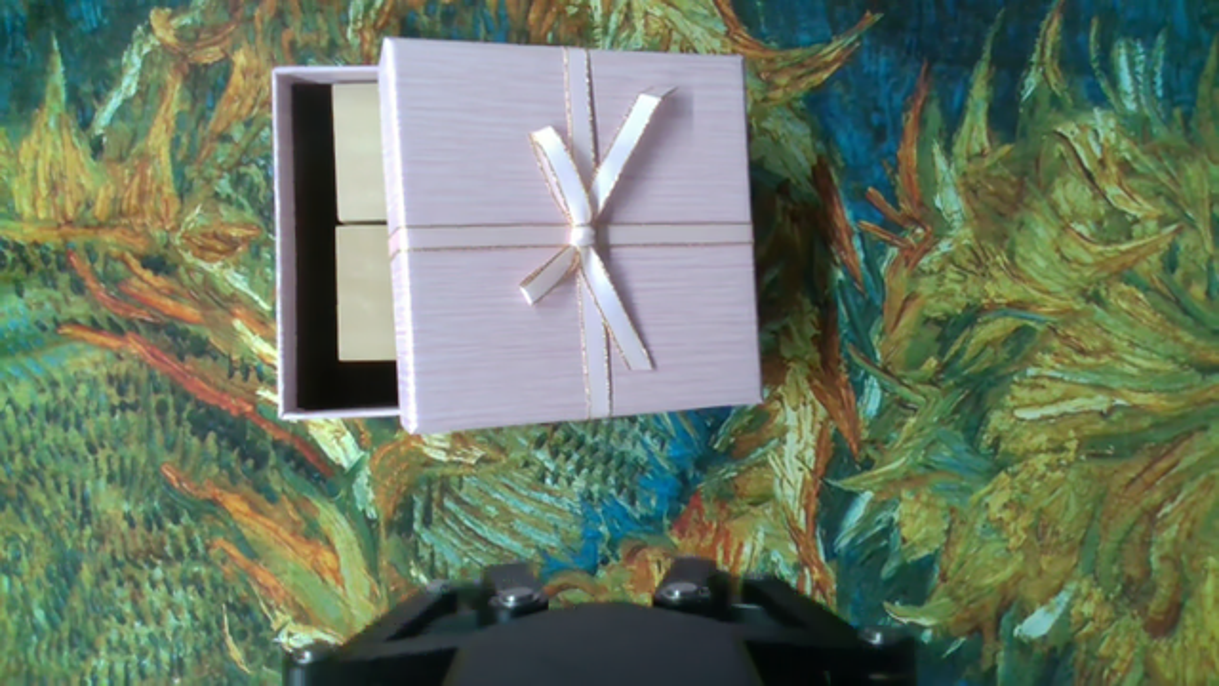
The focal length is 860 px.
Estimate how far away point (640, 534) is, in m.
0.421
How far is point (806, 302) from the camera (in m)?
0.426
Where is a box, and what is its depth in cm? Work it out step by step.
Pixel: (623, 340)
Edge pixels: (513, 45), (521, 423)
Size in pixels = √((521 - 513)² + (423 - 45)²) = 378 px
Real size ≈ 14.8 cm
Depth = focal length · real size / size in pixels = 860 · 14.8 / 378 = 33.7 cm
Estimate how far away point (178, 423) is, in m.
0.422
